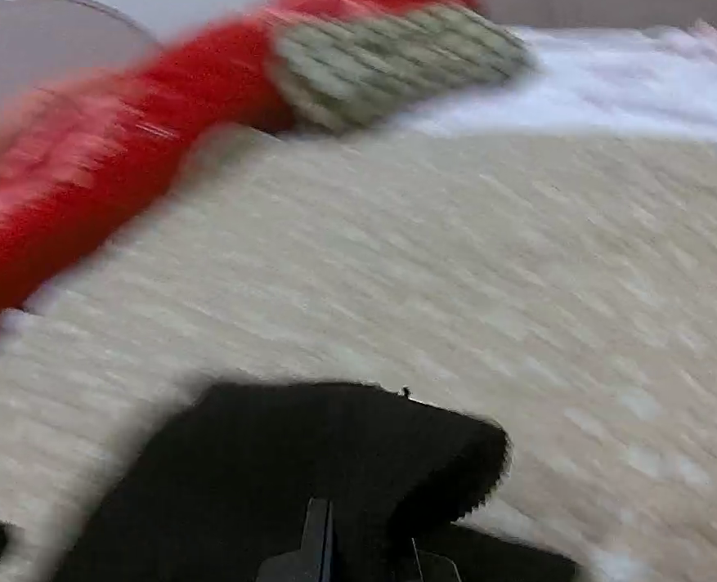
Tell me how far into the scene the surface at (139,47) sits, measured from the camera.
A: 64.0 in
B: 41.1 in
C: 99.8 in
A: 64.0 in
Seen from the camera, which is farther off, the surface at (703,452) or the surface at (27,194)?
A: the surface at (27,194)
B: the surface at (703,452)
A: the surface at (27,194)
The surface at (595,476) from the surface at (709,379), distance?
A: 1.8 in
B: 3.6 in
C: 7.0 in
B: 3.6 in
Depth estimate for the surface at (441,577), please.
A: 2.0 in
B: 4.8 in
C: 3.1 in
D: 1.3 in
C: 3.1 in
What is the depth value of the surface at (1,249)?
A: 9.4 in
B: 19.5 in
B: 19.5 in
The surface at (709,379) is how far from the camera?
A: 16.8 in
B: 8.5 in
B: 8.5 in
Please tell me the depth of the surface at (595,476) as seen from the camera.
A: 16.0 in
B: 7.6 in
B: 7.6 in
